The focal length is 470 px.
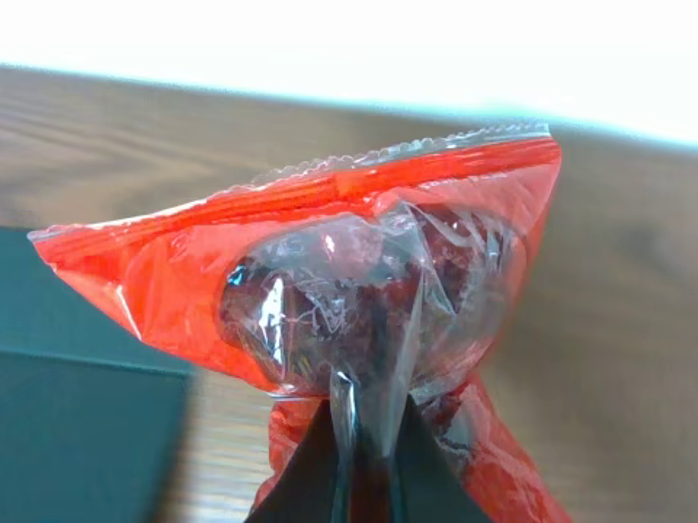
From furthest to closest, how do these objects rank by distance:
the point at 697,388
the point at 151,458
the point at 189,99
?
the point at 189,99, the point at 697,388, the point at 151,458

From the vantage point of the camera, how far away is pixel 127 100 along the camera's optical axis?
0.346m

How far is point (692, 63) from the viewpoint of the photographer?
0.902ft

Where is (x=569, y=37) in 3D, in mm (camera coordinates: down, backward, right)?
(-132, -272, 130)

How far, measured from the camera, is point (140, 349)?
0.289 m

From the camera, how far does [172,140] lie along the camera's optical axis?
13.21 inches

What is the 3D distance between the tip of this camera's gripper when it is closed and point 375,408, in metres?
0.024

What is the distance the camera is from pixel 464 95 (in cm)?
32.8

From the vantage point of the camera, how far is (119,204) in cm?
32.0

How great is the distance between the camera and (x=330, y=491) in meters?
0.062

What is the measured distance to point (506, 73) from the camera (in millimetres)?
305

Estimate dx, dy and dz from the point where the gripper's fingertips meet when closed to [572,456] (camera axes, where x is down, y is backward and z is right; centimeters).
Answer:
(7.8, -17.3, 12.7)

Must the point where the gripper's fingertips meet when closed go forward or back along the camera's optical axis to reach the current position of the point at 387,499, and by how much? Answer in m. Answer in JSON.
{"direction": "back", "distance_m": 0.035}

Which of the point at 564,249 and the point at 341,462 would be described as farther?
the point at 564,249

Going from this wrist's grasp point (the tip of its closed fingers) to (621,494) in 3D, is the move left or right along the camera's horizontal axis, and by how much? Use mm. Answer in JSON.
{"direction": "right", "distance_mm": 152}

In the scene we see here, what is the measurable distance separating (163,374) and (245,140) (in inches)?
6.53

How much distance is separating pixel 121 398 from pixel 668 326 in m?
0.334

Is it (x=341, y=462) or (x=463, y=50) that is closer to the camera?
(x=341, y=462)

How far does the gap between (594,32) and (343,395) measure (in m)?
0.282

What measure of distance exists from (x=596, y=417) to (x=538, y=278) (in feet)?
0.293

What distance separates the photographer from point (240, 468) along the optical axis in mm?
267

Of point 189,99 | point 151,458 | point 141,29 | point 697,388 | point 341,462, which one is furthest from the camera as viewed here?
point 189,99

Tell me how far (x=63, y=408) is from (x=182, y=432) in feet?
0.216

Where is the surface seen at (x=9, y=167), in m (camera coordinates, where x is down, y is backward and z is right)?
(-0.065, -0.329, -0.235)

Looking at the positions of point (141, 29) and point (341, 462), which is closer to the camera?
point (341, 462)

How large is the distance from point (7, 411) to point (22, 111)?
215 mm

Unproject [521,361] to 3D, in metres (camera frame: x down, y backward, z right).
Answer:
(0.061, -0.285, 0.105)
